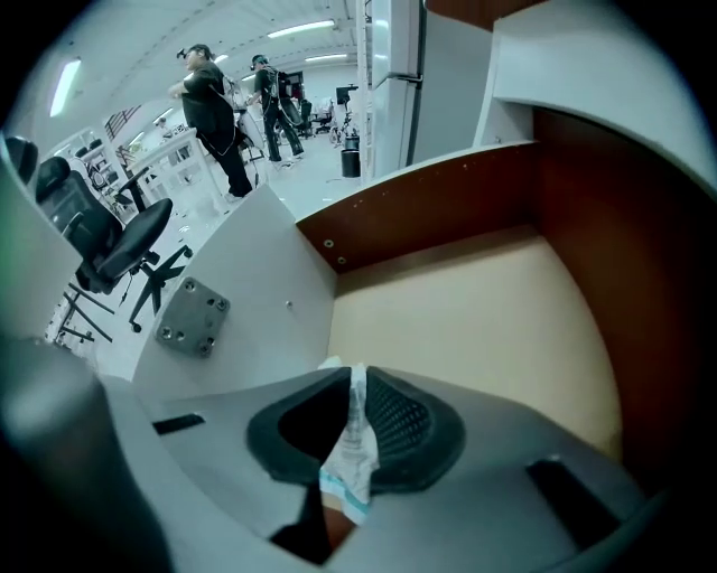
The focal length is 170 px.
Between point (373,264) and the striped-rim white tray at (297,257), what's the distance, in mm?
not found
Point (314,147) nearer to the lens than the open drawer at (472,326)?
no
